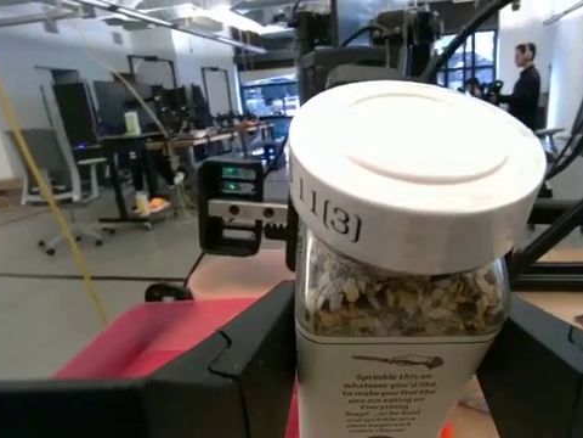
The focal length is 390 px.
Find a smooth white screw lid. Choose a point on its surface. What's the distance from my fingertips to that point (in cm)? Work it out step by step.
Where the fingertips would meet: pixel (378, 291), depth: about 11.0 cm
Smooth white screw lid: pixel (418, 164), depth: about 6.6 cm
Ahead = object depth - fingertip depth = 6.6 - 11.0 = -4.4 cm
Right of the fingertips: about 0.3 cm
Down from the fingertips: about -2.9 cm
Distance = sqrt(ahead^2 + right^2 + down^2) = sqrt((-4.4)^2 + 0.3^2 + (-2.9)^2) = 5.3 cm
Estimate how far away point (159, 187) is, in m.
4.401
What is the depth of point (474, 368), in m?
0.085
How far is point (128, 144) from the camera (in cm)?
380.4
